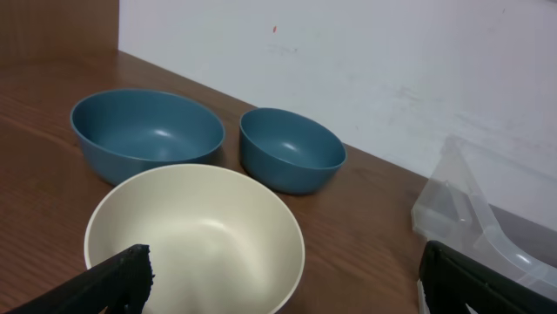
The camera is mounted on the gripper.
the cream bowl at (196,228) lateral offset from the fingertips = 8.7cm left.
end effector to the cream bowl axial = 16.1cm.
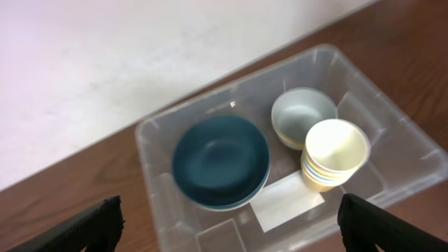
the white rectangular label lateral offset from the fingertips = 11.4cm right.
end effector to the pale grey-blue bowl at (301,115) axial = 36.5cm.
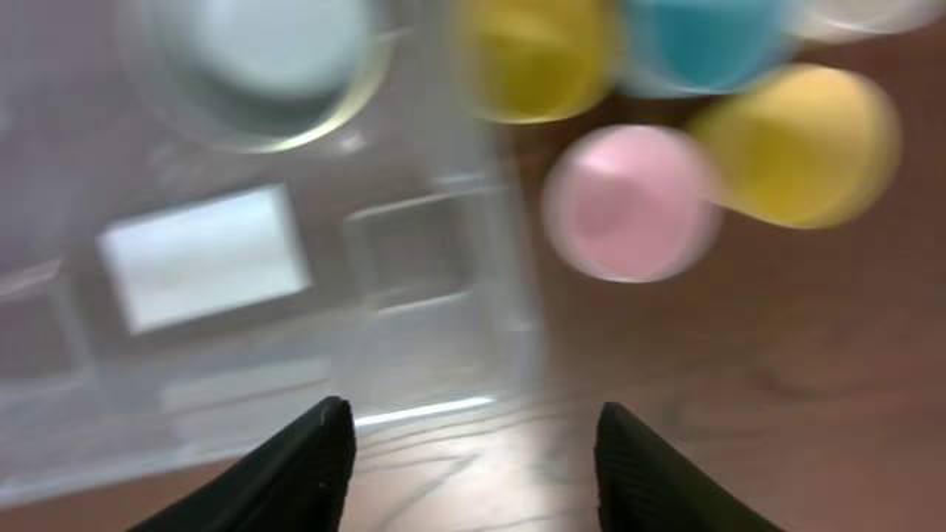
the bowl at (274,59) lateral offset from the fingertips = 12.1cm left.
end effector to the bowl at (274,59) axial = 24.5cm.
